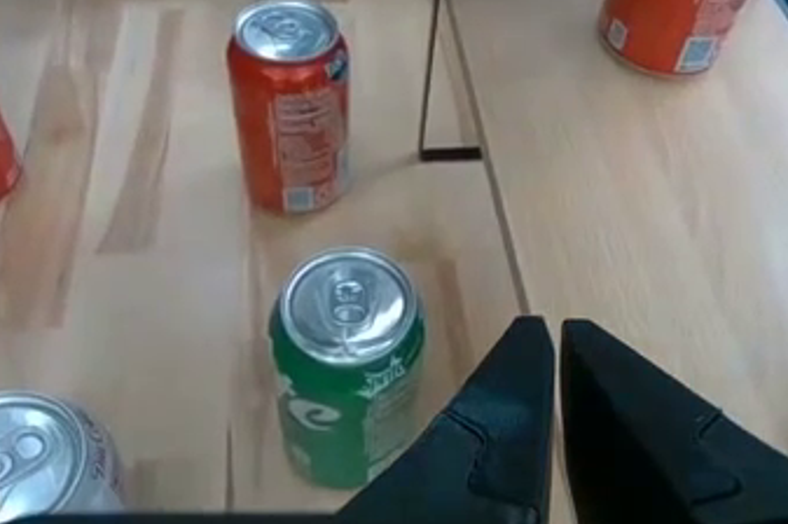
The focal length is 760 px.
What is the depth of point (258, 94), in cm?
39.9
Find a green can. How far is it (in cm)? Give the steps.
Location: (349, 314)
Endpoints: (277, 368), (419, 368)
Size in pixels = 419 - 277 = 142 px
Actual size ≈ 5.6 cm
Depth = focal length × actual size / size in pixels = 760 × 5.6 / 142 = 30.0 cm
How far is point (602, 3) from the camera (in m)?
0.420
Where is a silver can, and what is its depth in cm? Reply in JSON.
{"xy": [12, 459], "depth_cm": 24.6}
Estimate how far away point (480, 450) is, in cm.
6.8
